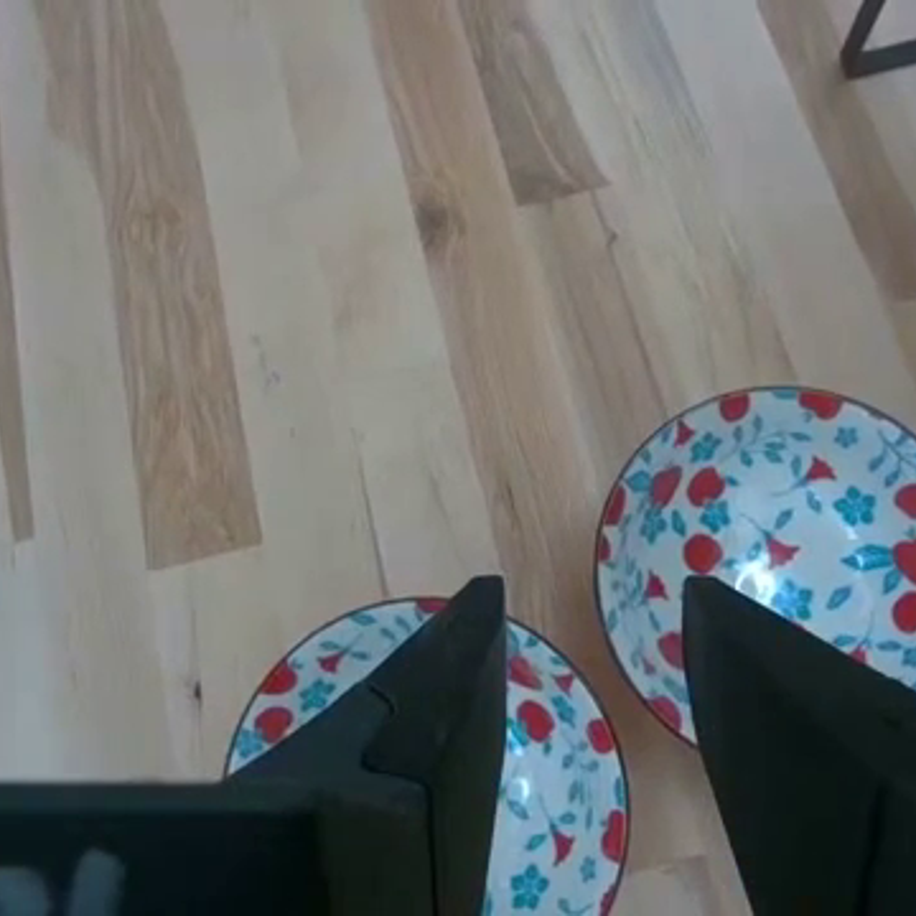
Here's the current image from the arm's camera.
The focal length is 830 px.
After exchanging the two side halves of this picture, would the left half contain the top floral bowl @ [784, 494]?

yes

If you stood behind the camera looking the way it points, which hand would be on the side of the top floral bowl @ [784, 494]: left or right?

right

